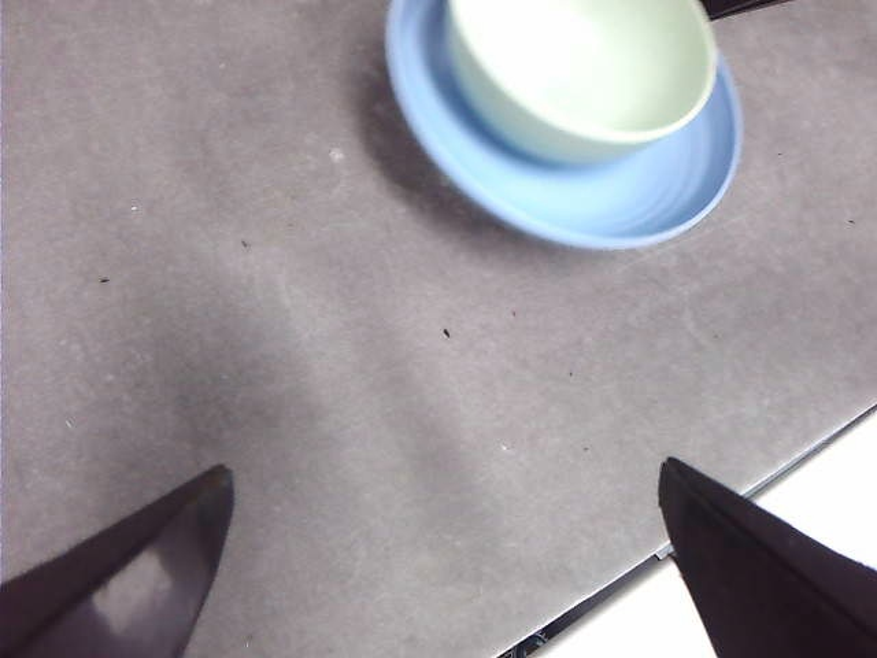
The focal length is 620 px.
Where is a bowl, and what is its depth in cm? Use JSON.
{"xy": [580, 81], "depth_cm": 40.3}
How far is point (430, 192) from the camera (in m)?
0.387
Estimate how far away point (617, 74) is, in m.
0.395
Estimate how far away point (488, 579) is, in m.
0.297
